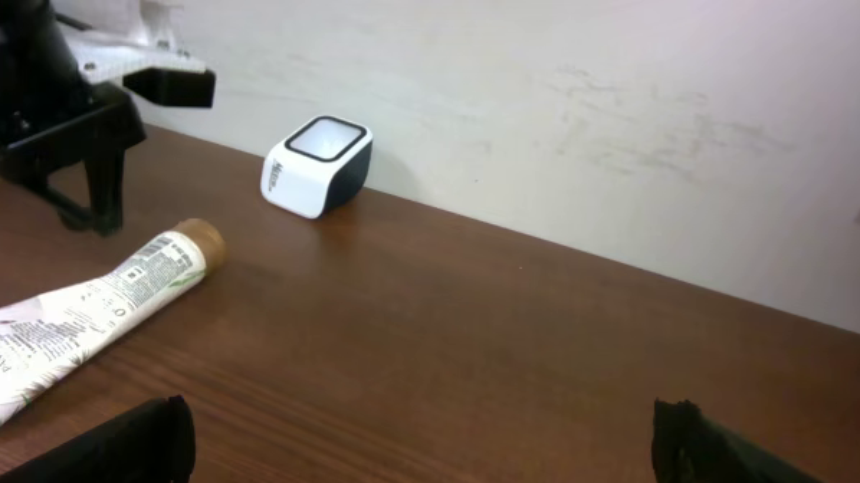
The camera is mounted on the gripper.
Input: In gripper-forward terms, how far away is the cream tube from the tips? Answer in centimetres. Tell me briefly.
Output: That'd be 15.2 cm.
Input: Q: lateral offset of the cream tube from the end effector's fingertips. Answer in centimetres. Tell me briefly.
Output: Something like 22.9 cm left.
